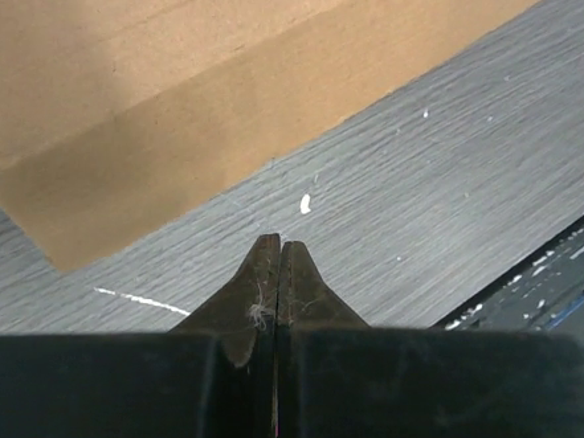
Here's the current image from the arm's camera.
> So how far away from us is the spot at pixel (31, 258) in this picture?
7.3 inches
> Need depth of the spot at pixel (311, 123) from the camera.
7.2 inches
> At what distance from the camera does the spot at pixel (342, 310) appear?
3.7 inches
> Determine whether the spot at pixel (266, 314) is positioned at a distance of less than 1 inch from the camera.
No
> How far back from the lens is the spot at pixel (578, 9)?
11.7 inches
